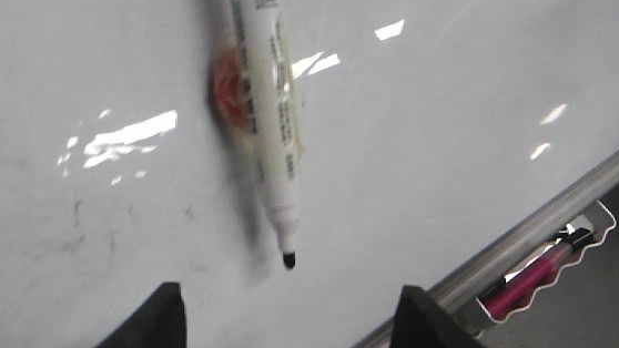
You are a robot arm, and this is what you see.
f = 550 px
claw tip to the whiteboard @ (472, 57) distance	188 mm
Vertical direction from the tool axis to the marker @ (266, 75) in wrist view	up
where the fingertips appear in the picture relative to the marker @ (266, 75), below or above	below
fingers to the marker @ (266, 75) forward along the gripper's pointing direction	72 mm
